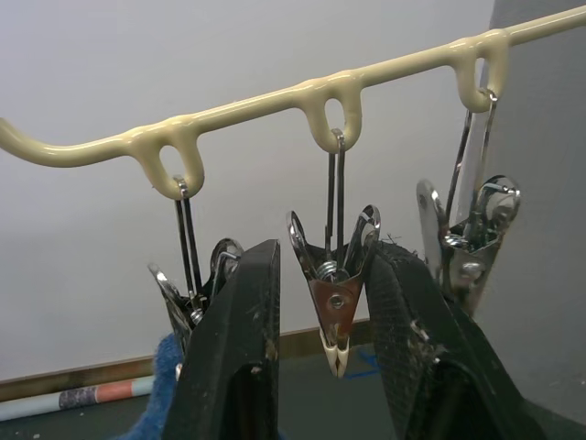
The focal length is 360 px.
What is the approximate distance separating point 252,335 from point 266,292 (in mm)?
12

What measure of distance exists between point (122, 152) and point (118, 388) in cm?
102.2

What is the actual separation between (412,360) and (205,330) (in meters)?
0.038

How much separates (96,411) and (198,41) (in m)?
0.920

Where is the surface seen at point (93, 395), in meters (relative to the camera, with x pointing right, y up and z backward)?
(-0.506, -0.457, -0.910)

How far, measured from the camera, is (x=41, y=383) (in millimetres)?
941

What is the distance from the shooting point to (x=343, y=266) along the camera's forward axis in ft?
0.323

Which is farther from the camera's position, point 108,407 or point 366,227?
point 108,407

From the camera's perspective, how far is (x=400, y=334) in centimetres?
6.8

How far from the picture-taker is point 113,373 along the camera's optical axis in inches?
37.59

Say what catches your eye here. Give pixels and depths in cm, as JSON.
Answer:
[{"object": "clip", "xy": [335, 293], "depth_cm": 10.0}]

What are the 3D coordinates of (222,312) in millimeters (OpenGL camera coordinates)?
(-13, -18, -69)

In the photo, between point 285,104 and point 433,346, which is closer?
point 433,346

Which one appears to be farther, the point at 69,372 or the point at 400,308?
the point at 69,372

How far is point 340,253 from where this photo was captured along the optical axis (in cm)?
10.2

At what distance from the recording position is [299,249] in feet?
0.353

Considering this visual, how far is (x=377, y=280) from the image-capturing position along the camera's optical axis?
0.086 m

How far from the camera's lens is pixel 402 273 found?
0.254 ft
